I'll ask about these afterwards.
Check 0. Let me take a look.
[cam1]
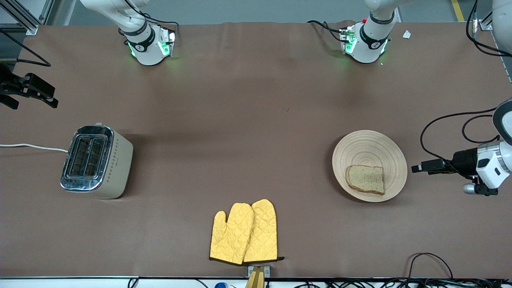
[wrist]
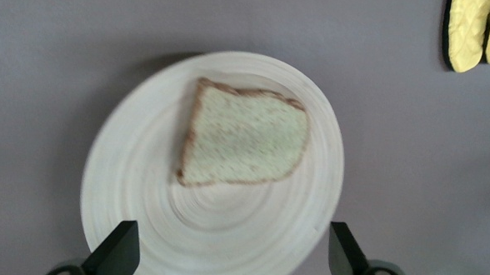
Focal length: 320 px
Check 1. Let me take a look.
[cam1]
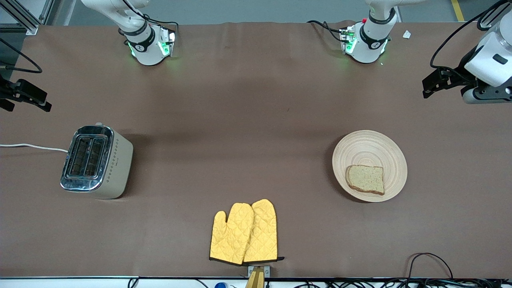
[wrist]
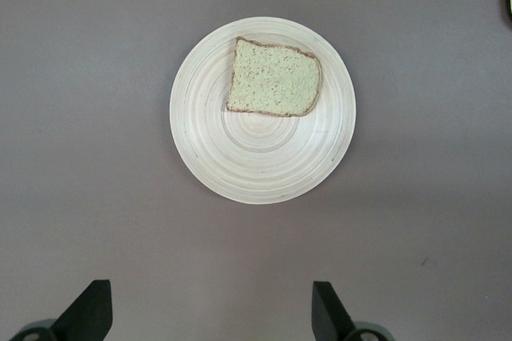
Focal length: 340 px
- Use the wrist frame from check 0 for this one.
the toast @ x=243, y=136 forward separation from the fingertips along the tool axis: 192 millimetres.
